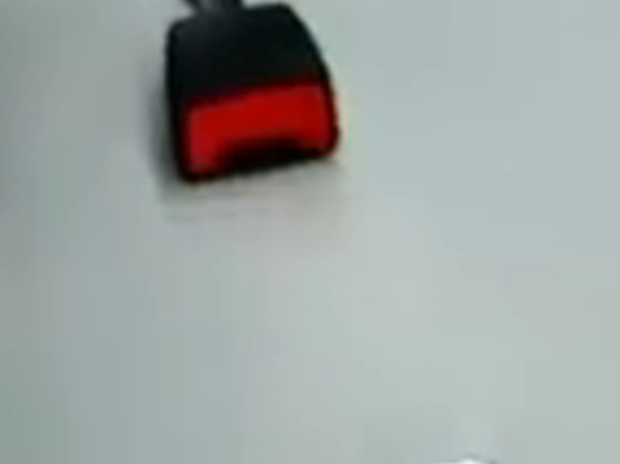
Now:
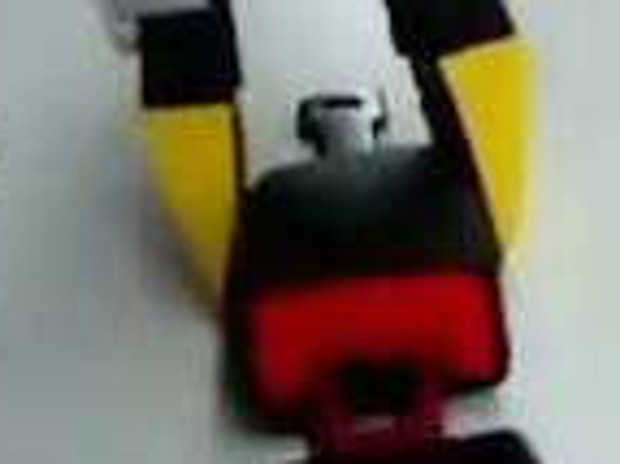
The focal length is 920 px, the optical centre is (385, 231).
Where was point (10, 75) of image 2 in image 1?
out of view
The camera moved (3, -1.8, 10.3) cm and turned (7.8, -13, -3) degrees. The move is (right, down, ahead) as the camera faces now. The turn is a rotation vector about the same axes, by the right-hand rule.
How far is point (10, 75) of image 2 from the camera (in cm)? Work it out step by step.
Same point in image 1: out of view, so can't triangulate
Depth ~ 38.2 cm
